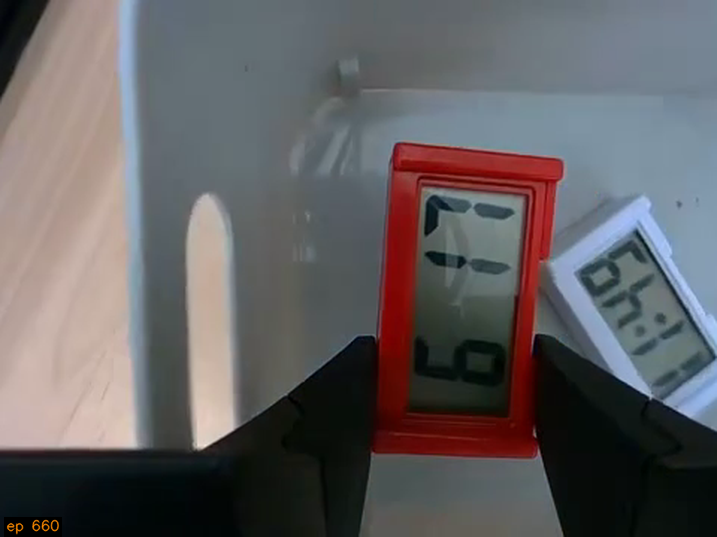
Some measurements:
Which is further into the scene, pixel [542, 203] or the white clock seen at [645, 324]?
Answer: The white clock seen at [645, 324].
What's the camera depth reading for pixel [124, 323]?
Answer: The depth is 0.144 metres.
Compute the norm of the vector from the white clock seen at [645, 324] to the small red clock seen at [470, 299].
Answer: Close to 0.075 metres.
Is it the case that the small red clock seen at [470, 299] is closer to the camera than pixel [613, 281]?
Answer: Yes
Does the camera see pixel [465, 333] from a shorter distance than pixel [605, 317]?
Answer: Yes
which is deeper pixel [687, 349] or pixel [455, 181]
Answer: Pixel [687, 349], I'd say.
